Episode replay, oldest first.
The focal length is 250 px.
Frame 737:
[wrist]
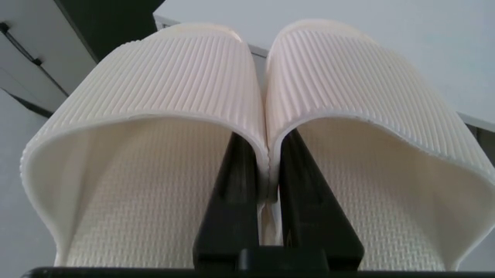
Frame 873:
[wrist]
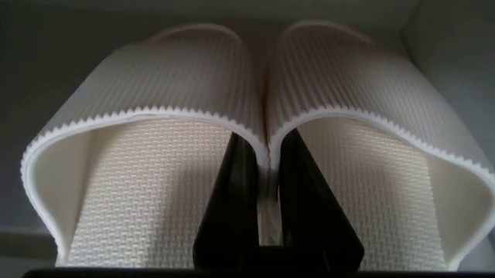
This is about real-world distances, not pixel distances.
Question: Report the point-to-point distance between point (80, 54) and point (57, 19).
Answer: 39 mm.

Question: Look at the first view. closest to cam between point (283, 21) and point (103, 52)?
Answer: Point (283, 21).

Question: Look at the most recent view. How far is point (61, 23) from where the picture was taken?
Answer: 249 mm.

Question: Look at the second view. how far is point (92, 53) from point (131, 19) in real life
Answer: 55 mm.

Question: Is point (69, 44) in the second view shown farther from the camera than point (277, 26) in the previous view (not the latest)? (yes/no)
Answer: No.

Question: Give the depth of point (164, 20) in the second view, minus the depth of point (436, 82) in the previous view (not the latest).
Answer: -84 mm.

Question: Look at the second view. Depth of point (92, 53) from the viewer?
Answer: 256 mm.

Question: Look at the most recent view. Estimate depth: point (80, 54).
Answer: 253 mm.

